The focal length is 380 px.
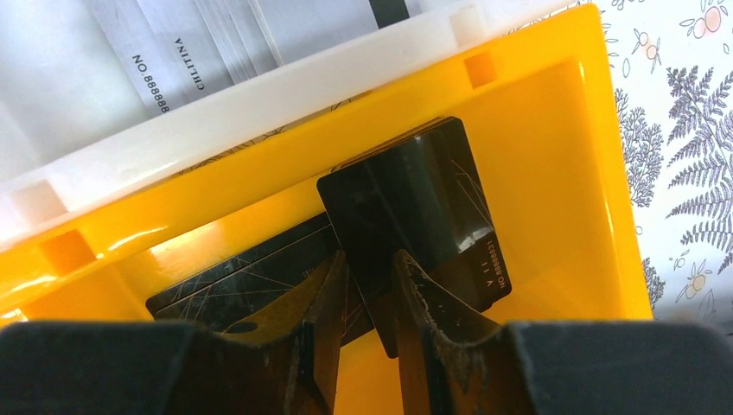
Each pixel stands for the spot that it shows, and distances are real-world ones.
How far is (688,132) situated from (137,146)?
266 mm

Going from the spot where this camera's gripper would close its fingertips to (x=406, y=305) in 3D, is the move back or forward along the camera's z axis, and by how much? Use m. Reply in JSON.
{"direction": "back", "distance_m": 0.056}

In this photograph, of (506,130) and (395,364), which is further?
(395,364)

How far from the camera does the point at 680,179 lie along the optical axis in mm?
215

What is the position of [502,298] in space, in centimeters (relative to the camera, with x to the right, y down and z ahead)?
(6.1, 4.0, 17.1)

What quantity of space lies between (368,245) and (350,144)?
8.0cm

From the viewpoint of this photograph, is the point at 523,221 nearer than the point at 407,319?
No

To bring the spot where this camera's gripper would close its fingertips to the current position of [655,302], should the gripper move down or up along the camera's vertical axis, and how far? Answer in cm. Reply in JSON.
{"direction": "down", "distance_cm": 3.8}

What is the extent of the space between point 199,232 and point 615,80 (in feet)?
0.689

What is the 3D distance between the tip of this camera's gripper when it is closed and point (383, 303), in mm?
25

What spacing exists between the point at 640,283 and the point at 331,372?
9.3 cm

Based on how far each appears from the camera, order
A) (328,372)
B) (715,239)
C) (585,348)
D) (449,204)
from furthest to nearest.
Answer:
(715,239) > (449,204) > (328,372) > (585,348)

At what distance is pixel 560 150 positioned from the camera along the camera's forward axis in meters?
0.103

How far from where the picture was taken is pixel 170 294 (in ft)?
0.466

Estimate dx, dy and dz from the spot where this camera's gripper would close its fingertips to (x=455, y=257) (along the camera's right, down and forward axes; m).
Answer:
(0.037, 0.001, 0.011)

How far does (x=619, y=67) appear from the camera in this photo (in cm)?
18.8

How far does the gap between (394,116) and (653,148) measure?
198mm

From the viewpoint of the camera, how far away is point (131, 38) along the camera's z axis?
126 millimetres

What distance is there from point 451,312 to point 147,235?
64 millimetres

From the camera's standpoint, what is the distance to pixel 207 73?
0.434 ft

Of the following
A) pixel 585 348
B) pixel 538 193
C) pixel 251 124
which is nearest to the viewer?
pixel 585 348

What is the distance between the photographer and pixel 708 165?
0.219 metres

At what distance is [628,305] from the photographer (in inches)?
4.32

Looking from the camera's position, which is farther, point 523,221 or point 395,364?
point 395,364

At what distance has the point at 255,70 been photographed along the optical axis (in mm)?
130

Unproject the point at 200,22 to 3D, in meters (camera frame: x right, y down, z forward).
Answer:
(-0.058, -0.065, 0.127)

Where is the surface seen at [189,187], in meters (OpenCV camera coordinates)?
(-0.034, -0.005, 0.070)
